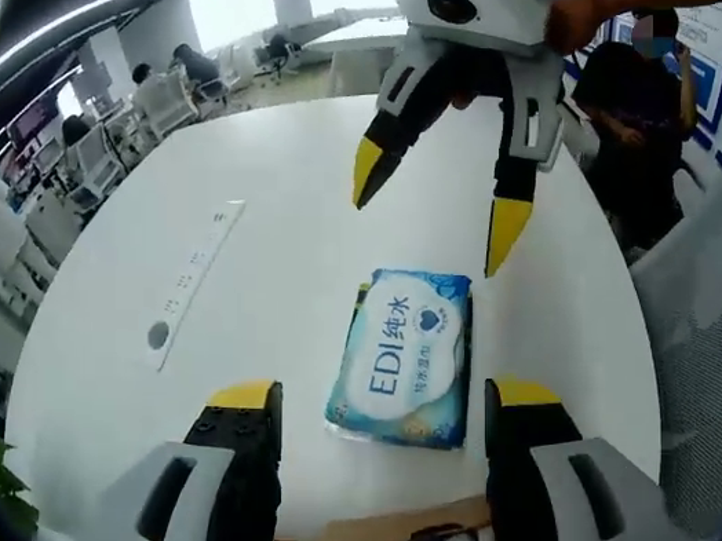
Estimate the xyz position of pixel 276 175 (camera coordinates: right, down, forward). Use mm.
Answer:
(-150, -165, 480)

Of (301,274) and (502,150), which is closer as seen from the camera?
(502,150)

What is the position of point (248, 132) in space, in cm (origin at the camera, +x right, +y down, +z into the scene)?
(-28.6, -34.1, 63.8)

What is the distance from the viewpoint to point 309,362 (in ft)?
0.889

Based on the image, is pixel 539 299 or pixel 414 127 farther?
pixel 539 299

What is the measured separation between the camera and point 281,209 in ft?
1.366

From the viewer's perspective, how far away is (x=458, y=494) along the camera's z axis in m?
0.176

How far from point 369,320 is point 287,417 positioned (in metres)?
0.127

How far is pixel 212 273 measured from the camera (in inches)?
14.22

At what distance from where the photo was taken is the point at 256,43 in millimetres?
3501

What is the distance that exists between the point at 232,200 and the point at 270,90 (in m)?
3.666

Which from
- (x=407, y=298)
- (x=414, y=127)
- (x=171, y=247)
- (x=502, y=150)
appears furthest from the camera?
(x=171, y=247)

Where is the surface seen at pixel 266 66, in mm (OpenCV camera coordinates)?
(-1500, -3095, 3521)

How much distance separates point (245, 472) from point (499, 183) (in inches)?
6.24

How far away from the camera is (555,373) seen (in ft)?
0.723

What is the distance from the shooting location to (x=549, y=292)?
0.894ft

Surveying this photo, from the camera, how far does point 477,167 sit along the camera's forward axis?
0.418m

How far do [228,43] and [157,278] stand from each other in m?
5.620

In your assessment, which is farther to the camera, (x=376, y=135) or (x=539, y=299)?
(x=539, y=299)

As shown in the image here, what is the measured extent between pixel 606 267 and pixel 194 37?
252.27 inches

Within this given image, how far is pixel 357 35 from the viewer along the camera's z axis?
5.505ft

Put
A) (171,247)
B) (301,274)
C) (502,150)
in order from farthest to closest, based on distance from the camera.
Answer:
(171,247), (301,274), (502,150)

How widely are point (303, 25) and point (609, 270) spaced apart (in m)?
5.078
